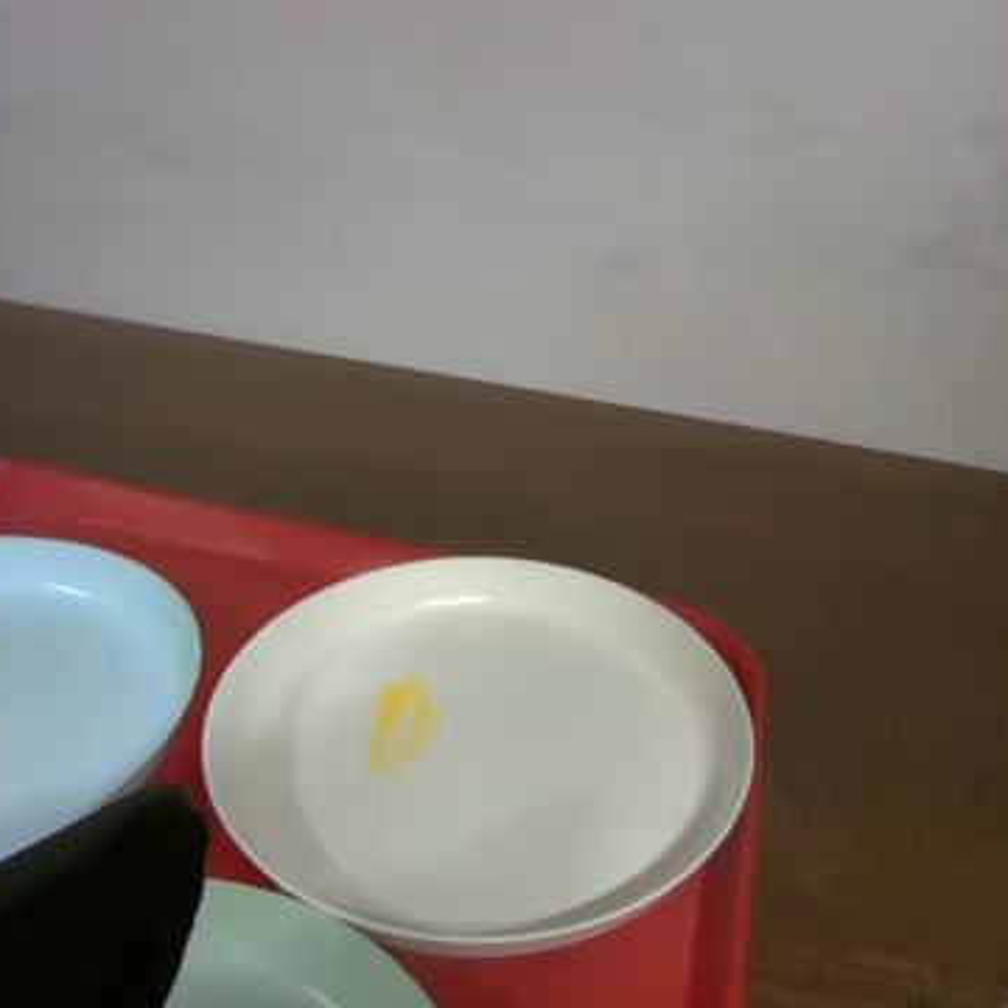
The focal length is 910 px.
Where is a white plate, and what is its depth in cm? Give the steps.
Position in the image: (491, 827)
Edge pixels: (205, 756), (751, 756)
Size in the image = 751 − 205 = 546 px
Physical size ≈ 18.5 cm
Depth = focal length × physical size / size in the image = 910 × 18.5 / 546 = 30.8 cm
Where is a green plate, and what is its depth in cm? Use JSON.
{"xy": [275, 956], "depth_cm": 24.3}
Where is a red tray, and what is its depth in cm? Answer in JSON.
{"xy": [242, 561], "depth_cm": 41.3}
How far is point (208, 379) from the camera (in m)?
0.584
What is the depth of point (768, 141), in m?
0.541
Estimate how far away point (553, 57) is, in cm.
53.7
